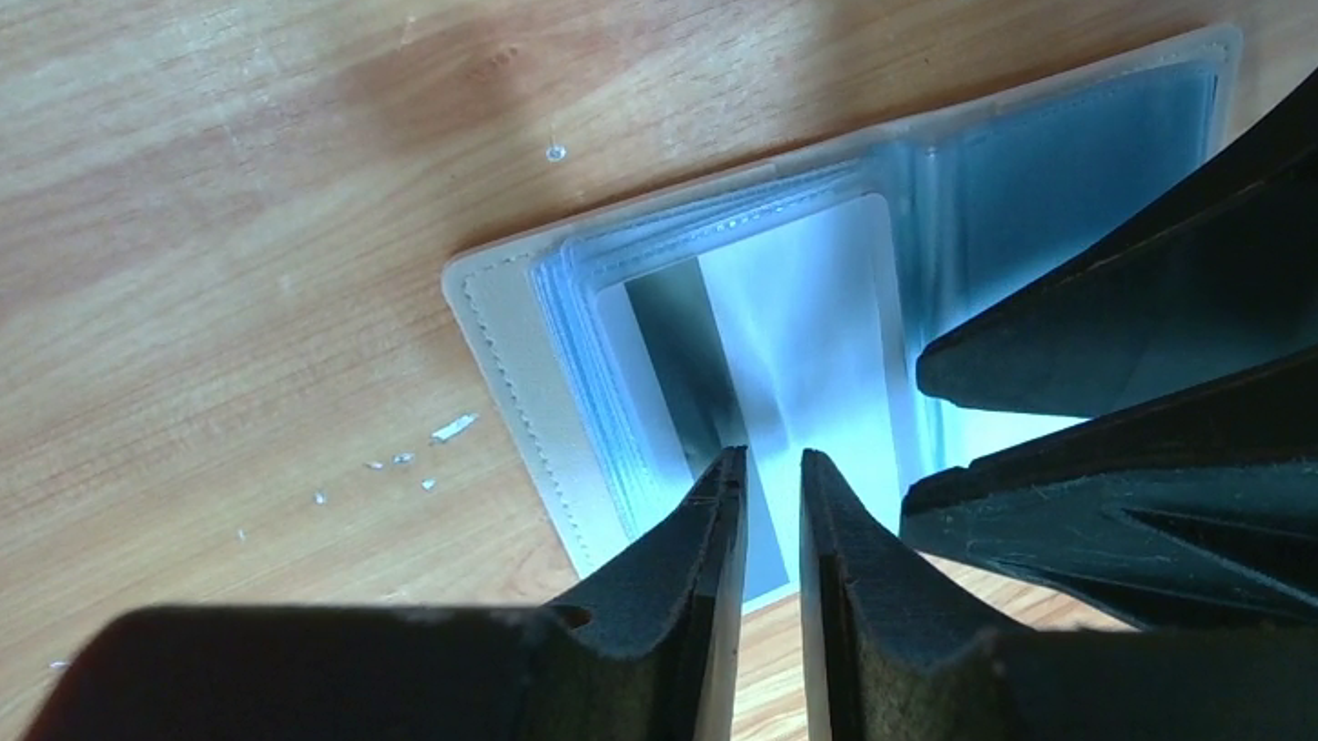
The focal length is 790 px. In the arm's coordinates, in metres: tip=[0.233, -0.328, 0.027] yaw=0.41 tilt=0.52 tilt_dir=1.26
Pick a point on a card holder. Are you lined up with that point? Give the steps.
Card holder: at (709, 317)
Spot straight below the gripper: (752, 431)
Offset right in the picture ≈ -0.008 m
Offset up in the picture ≈ 0.025 m
Picture right, in the arm's axes = (cos(yaw), sin(yaw)) = (cos(0.41), sin(0.41)) = (0.917, 0.399)
Picture up, in the arm's axes = (-sin(yaw), cos(yaw)) = (-0.399, 0.917)
Move = offset right × picture right + offset up × picture up = -0.008 × (0.917, 0.399) + 0.025 × (-0.399, 0.917) = (-0.017, 0.020) m
Goal = tip + move = (0.233, -0.328) + (-0.017, 0.020) = (0.216, -0.308) m
Length of the move = √((-0.017)² + 0.020²) = 0.026 m
Lined up (within 0.02 m)? 0.026 ≥ 0.02, so no
